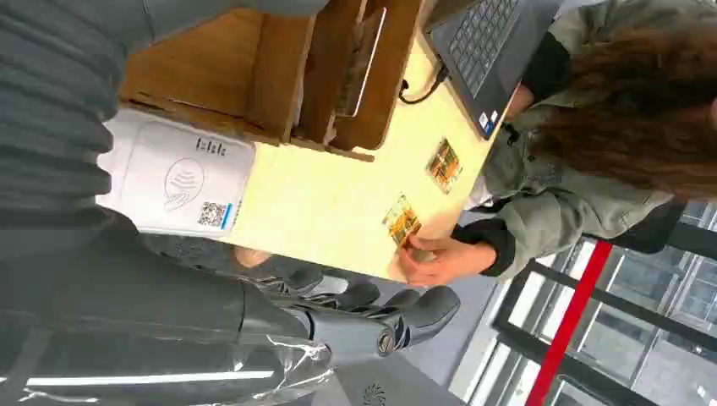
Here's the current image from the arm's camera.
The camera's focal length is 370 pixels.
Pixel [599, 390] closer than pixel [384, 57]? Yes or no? no
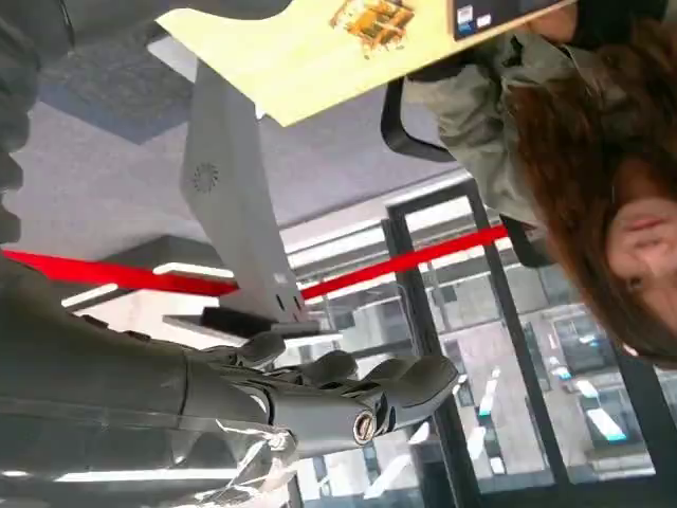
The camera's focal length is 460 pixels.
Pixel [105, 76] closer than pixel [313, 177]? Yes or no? yes
